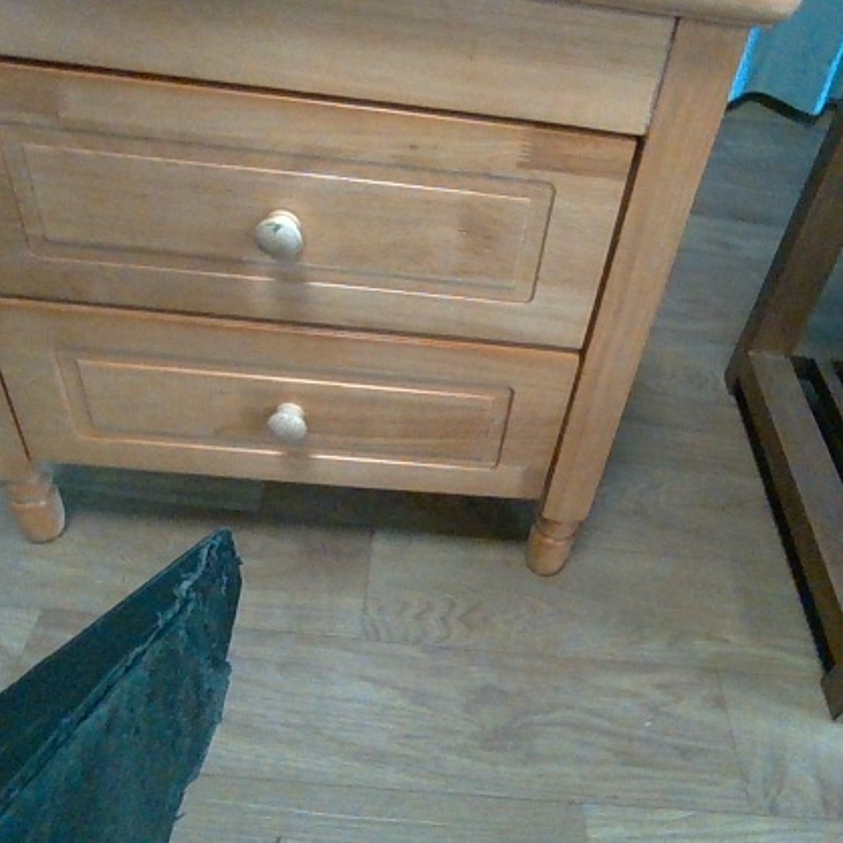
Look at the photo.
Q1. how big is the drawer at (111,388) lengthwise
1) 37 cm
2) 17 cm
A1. 1)

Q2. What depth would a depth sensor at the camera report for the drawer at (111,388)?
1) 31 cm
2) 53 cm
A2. 2)

